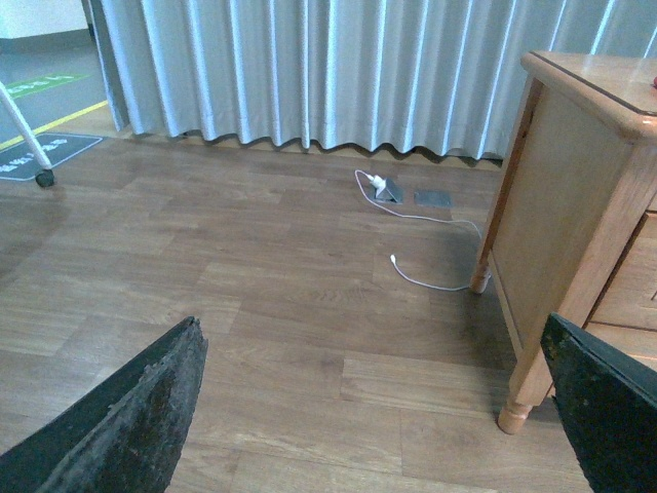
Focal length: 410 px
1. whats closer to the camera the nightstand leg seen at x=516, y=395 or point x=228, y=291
The nightstand leg seen at x=516, y=395.
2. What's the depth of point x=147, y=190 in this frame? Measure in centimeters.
About 137.2 centimeters from the camera.
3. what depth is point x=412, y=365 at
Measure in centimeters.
Estimated at 80.4 centimeters.
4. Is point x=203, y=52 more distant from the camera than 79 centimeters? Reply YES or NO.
YES.
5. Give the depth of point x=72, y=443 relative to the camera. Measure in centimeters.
Looks like 6.1 centimeters.
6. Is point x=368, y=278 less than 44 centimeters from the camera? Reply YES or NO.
NO.
